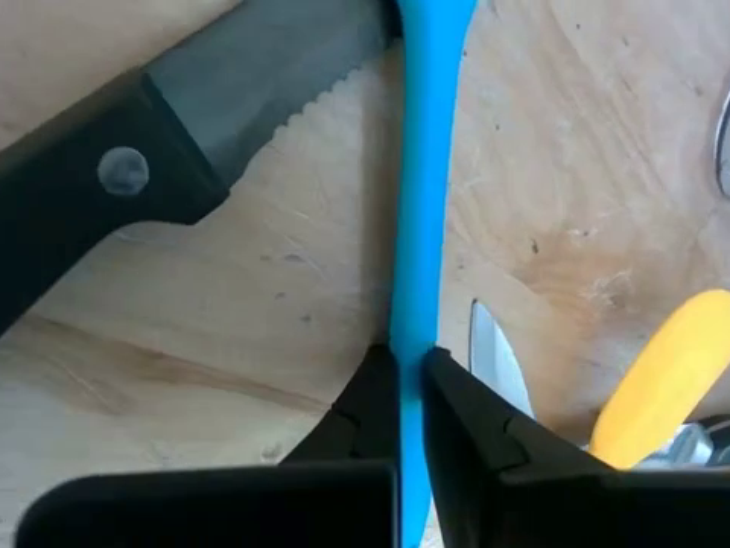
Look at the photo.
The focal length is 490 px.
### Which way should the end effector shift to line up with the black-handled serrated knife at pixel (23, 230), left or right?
Left.

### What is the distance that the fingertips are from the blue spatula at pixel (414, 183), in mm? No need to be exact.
41 mm.

